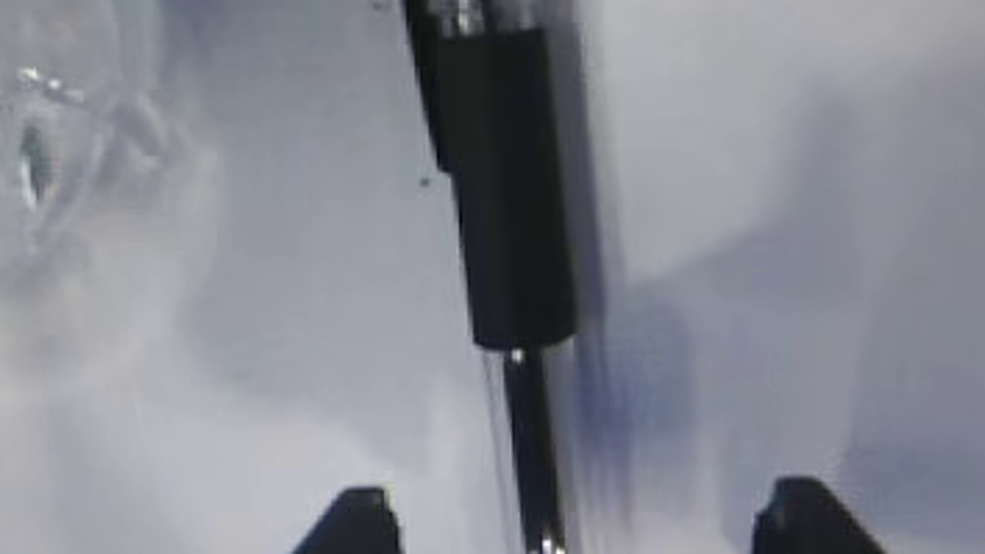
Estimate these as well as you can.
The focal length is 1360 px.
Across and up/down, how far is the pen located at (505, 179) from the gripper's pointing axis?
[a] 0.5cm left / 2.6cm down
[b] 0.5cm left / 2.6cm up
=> b
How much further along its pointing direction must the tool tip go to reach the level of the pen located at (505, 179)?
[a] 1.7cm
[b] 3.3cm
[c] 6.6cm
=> a
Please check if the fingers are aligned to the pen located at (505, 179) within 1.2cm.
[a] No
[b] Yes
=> a
